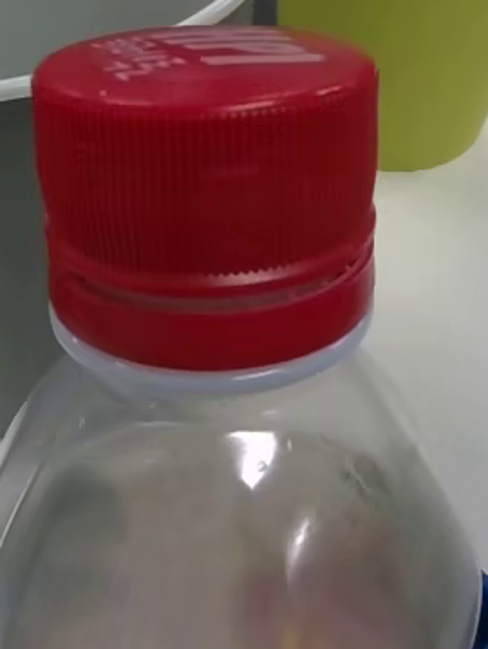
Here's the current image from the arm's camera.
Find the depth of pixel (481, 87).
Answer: 48.1 centimetres
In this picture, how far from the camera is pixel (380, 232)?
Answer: 48.0 centimetres
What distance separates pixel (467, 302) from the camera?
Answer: 44.1 centimetres
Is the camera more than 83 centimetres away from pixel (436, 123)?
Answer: nope
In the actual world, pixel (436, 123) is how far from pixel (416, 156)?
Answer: 2.8 centimetres
